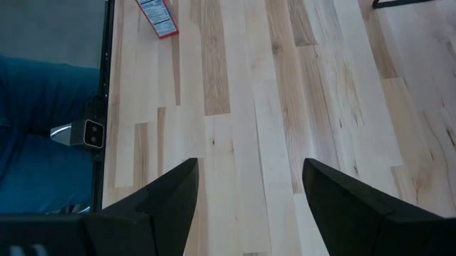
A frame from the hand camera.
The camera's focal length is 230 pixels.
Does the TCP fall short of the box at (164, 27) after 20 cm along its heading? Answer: Yes
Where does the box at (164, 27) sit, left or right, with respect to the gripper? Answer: To reach the box at (164, 27), the hand has to go left.
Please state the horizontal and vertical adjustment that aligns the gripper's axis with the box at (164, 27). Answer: To line the gripper up with the box at (164, 27) in its own frame, it should move 13.7 cm to the left and 8.4 cm up.
